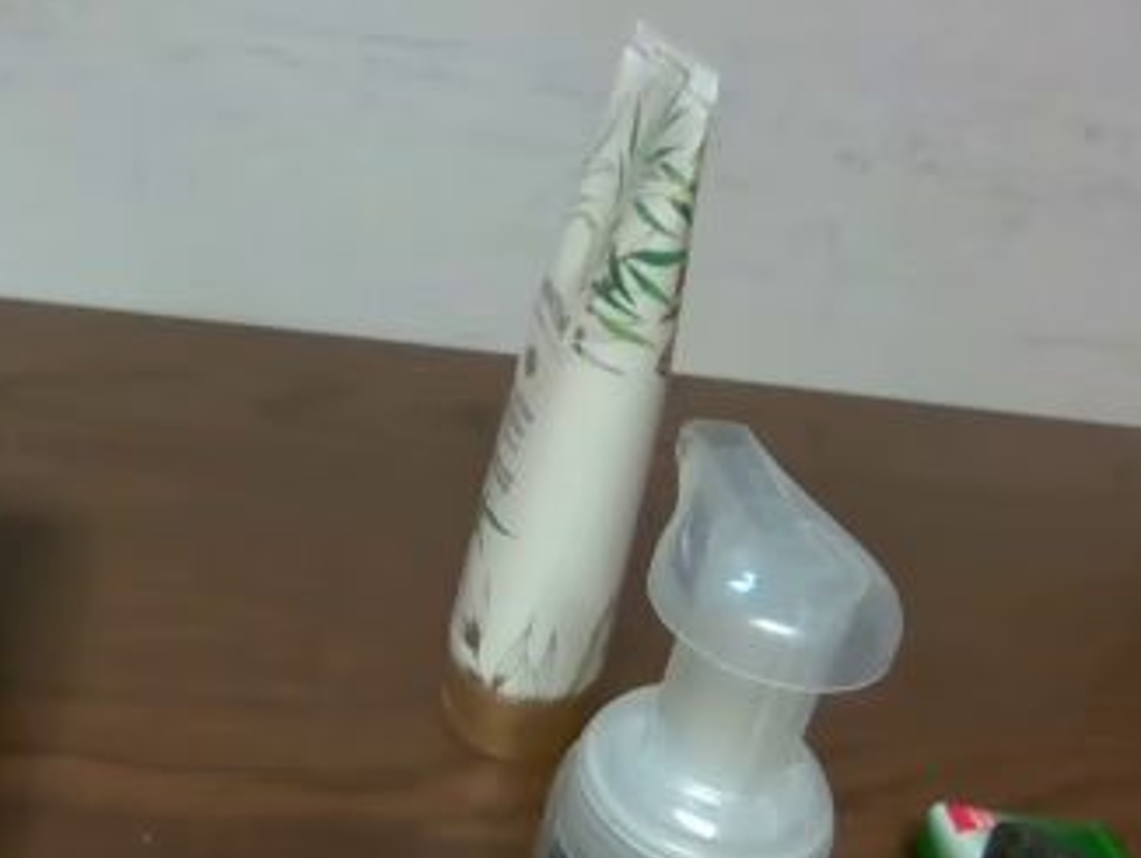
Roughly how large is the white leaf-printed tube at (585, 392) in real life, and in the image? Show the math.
True size ≈ 20.8 cm
Edge pixels: (498, 758), (670, 43)
Apparent size = sqrt((670 - 498)^2 + (758 - 43)^2) = 735 px
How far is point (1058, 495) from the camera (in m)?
0.575
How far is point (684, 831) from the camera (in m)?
0.166
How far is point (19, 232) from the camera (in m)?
0.582
